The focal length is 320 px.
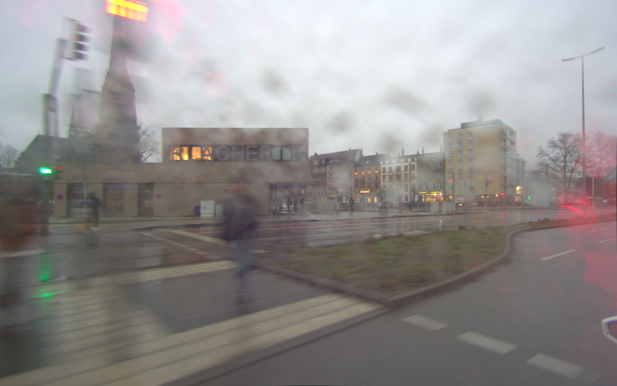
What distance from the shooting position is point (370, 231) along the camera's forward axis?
1029 cm

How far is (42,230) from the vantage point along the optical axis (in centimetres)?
379

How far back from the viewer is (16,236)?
3634mm

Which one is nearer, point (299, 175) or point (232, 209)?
point (232, 209)

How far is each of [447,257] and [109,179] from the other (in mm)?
28923

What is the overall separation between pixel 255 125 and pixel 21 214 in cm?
2535

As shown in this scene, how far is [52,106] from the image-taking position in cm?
1472

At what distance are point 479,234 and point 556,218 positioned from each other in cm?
1302

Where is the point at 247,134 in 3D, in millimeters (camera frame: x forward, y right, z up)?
(28025, -5625, 5147)

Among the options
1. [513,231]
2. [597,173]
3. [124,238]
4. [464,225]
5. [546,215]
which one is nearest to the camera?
[124,238]

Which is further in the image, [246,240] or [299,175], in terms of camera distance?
[299,175]

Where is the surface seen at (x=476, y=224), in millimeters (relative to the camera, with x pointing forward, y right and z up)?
(16455, 8611, -1440)

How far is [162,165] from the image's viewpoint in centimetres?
2772

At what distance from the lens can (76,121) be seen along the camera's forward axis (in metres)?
5.28

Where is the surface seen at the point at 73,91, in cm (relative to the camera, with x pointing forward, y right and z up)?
(522, -391, 165)

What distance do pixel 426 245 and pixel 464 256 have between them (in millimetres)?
1678

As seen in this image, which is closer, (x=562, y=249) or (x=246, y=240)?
(x=246, y=240)

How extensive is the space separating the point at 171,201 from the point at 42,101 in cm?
1380

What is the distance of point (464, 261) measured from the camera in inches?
276

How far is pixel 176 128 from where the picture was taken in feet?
91.0

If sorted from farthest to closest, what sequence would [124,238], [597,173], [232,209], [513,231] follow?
[597,173] > [513,231] > [232,209] > [124,238]

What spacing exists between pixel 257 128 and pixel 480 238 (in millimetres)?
21401

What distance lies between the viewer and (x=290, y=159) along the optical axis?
28.2 metres
